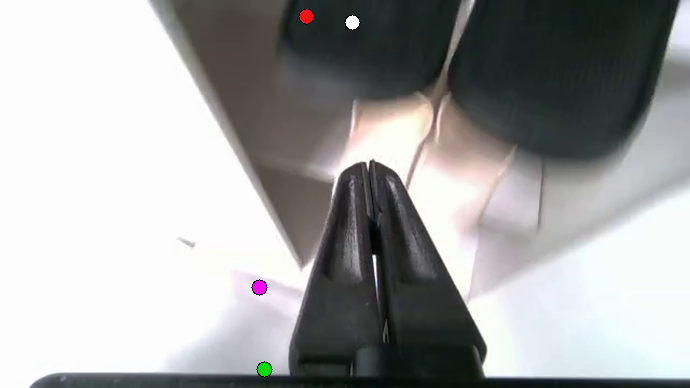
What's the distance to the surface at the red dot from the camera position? 18.5 cm.
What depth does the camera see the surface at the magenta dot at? 70.5 cm.
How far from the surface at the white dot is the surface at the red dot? 2.4 cm.
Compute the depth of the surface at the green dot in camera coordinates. 66.0 cm.
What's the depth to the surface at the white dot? 18.4 cm.
